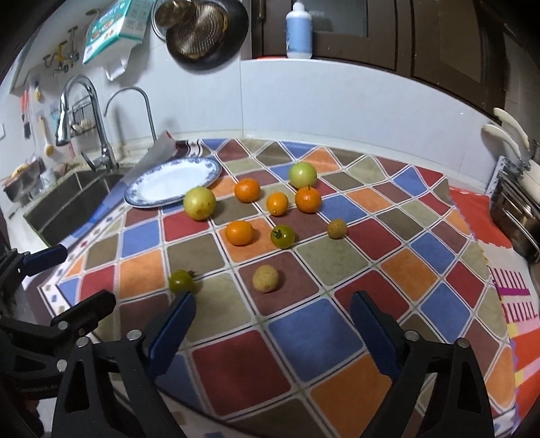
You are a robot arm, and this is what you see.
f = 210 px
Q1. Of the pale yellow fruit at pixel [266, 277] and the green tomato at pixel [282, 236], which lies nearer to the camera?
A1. the pale yellow fruit

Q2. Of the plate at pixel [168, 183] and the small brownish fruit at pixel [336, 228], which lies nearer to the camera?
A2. the small brownish fruit

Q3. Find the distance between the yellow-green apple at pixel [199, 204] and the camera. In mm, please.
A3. 276 mm

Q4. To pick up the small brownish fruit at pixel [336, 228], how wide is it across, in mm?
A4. 28 mm

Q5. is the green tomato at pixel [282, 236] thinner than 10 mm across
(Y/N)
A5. N

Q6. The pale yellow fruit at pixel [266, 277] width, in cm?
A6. 2.9 cm

